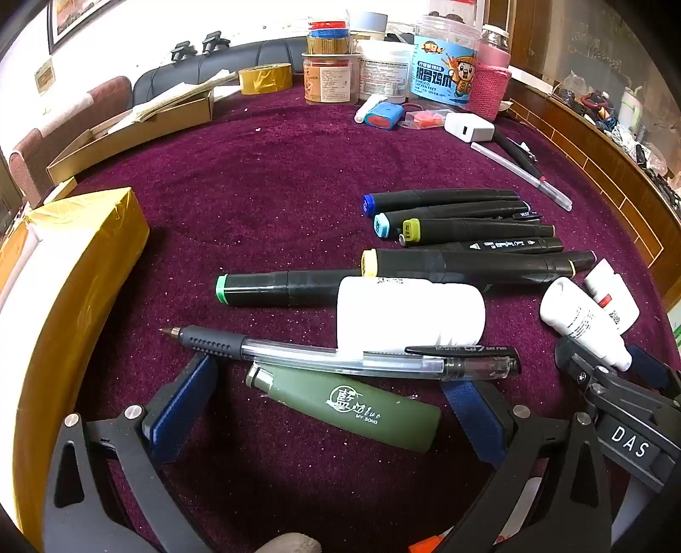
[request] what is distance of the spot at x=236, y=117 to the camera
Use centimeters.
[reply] Approximately 30.4 cm.
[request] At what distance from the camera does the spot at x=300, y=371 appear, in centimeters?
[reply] Approximately 9.8 cm.
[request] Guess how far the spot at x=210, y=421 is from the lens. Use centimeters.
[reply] Approximately 9.5 cm.
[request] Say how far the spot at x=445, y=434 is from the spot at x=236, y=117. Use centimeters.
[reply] Approximately 40.7 cm.
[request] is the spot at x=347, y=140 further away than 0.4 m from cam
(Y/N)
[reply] N.
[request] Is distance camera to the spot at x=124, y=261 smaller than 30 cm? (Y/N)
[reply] Y.
